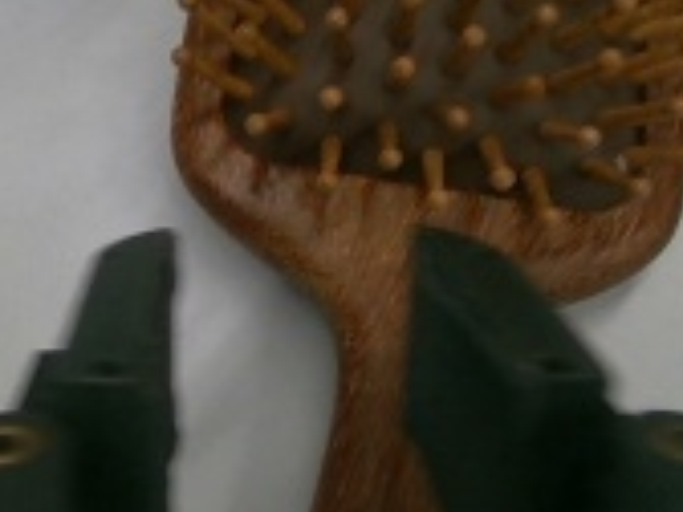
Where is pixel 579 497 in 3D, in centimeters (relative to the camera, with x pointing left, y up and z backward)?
(-2.0, -2.0, -7.8)

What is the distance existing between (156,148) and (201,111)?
2.9 cm

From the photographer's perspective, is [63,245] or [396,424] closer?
[396,424]

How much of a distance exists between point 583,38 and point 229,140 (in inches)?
1.98

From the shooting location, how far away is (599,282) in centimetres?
13.8

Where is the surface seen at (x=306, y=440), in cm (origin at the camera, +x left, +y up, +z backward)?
(0.6, -2.9, -14.1)

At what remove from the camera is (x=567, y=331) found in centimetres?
8.3

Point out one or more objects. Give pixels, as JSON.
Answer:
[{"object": "wooden hairbrush", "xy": [392, 367]}]

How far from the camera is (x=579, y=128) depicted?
12.6 cm

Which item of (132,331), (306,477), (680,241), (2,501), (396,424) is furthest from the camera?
(680,241)

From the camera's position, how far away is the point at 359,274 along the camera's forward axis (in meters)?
0.122

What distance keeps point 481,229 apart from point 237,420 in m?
0.048

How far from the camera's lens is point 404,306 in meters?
0.120

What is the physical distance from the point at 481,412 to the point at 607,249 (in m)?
0.056

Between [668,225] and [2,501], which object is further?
[668,225]

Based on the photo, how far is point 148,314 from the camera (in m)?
0.085

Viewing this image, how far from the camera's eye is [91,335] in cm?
8.1

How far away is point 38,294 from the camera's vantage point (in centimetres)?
14.2
